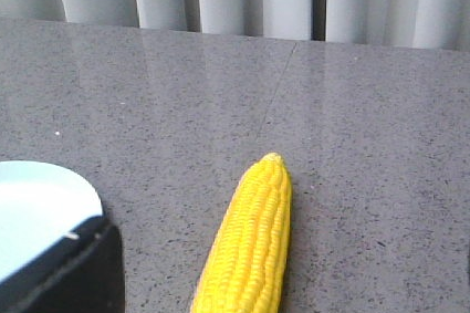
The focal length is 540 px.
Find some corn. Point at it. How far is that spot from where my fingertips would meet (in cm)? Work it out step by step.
Where the fingertips would meet: pixel (303, 250), depth ≈ 11.7 cm
Corn: pixel (238, 295), depth ≈ 30.8 cm
Forward = object depth - fingertip depth = 30.8 - 11.7 = 19.1 cm
Right of the fingertips ≈ -3.2 cm
Down from the fingertips ≈ 7.8 cm
Distance = √(forward² + right² + down²) = √(19.1² + (-3.2)² + 7.8²) = 20.9 cm
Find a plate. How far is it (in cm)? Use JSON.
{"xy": [3, 210], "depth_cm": 43.2}
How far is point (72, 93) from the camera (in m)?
0.604
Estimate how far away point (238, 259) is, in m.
0.330
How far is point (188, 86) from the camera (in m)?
0.616
